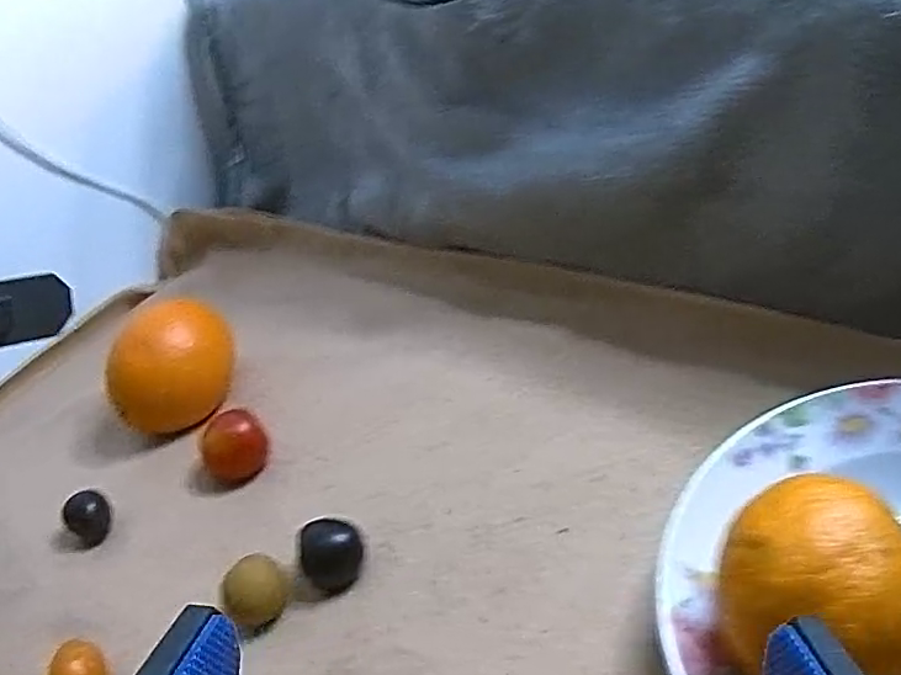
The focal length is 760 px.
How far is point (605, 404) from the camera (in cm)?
32.6
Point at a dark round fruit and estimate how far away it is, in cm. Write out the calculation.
Location: (329, 548)
Endpoints: (330, 519), (330, 594)
Size in pixels = 594 - 519 = 75 px
Real size ≈ 2.8 cm
Depth = focal length · real size / size in pixels = 760 · 2.8 / 75 = 28.4 cm
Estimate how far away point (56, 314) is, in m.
0.201
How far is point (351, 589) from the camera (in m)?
0.275
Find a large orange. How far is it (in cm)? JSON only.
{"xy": [815, 548], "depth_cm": 16.9}
